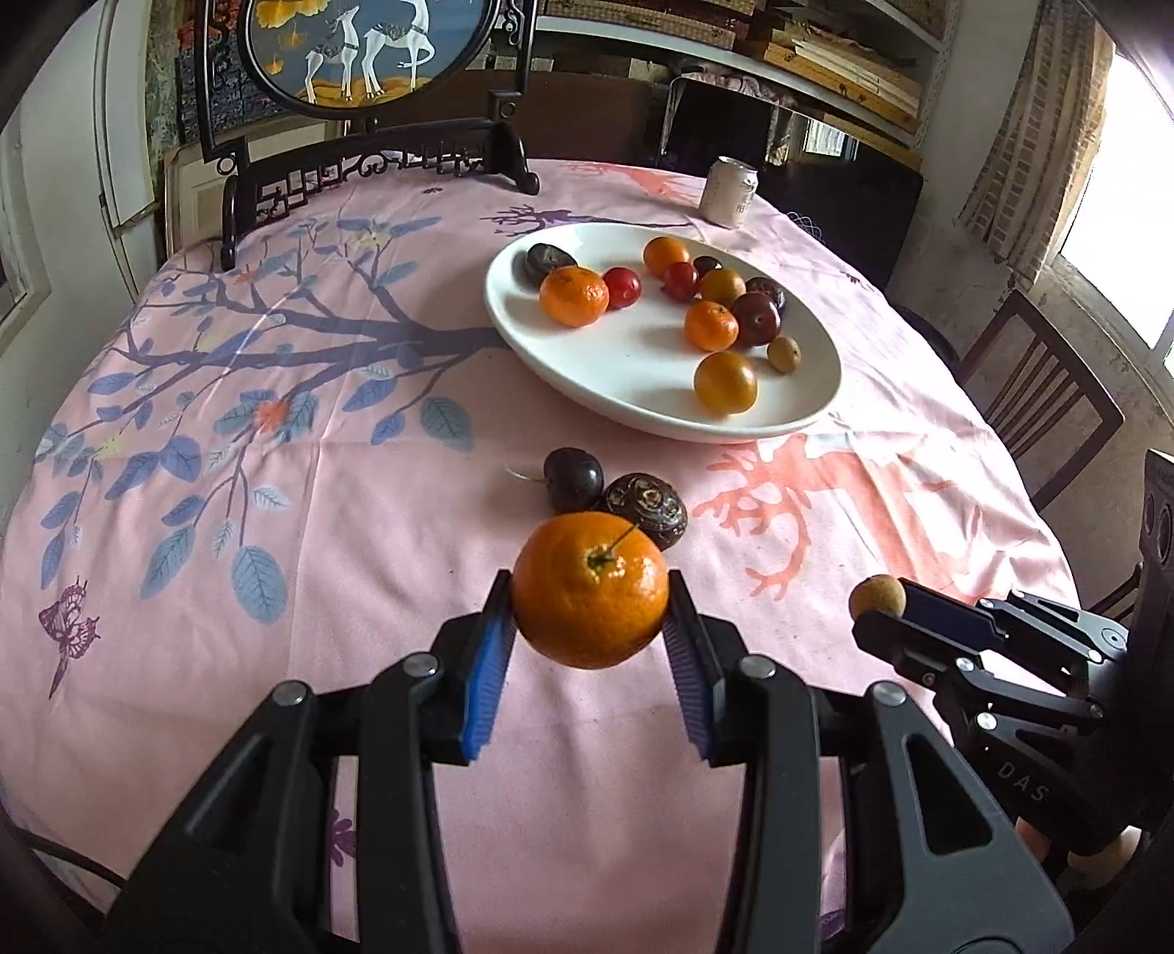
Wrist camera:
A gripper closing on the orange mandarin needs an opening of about thirty-eight millimetres.
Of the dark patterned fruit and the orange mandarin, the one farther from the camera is the dark patterned fruit.
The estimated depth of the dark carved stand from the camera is three hundred ninety-five millimetres.
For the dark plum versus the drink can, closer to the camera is the dark plum.
